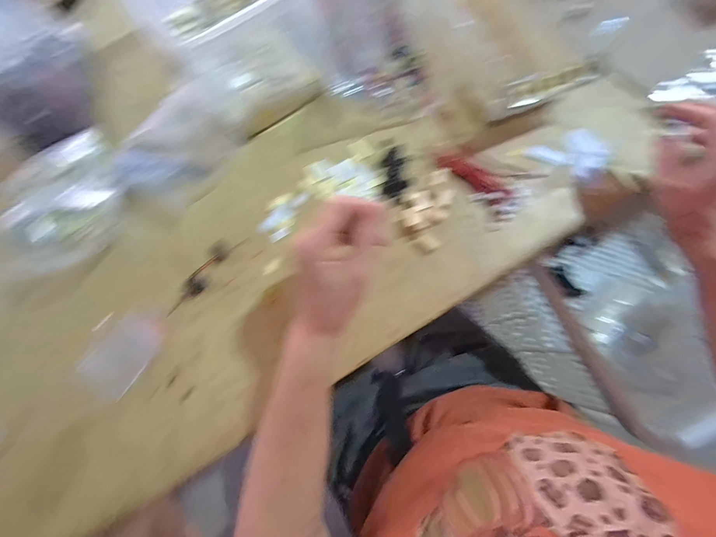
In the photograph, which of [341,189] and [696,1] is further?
[696,1]

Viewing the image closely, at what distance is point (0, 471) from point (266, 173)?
43.9 cm

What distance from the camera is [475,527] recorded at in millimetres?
231

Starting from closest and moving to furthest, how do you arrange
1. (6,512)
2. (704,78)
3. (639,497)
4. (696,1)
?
(639,497) → (6,512) → (704,78) → (696,1)

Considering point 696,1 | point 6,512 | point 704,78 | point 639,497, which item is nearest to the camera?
point 639,497

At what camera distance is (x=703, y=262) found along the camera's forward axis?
0.993 feet

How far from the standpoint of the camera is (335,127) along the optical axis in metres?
0.416

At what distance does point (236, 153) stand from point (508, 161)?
352mm

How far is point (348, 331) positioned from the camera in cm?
31.7

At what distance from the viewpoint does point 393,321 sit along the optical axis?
33.8 cm

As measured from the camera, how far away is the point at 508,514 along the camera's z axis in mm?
234

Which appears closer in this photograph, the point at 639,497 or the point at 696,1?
the point at 639,497

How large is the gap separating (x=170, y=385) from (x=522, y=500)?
1.174ft

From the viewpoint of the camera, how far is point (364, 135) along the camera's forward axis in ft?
1.360

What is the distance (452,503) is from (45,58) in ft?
2.177

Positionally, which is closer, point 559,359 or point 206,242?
point 206,242

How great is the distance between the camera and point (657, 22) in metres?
0.467

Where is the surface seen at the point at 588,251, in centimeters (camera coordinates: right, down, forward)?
(59.4, -4.5, 77.9)

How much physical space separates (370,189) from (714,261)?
35.7 centimetres

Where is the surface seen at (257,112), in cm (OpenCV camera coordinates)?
(-13.2, -20.6, 39.7)

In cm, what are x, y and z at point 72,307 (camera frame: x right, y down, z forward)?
(-37.4, 5.1, 39.5)

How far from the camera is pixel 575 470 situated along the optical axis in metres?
0.246

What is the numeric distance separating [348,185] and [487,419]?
0.324 m
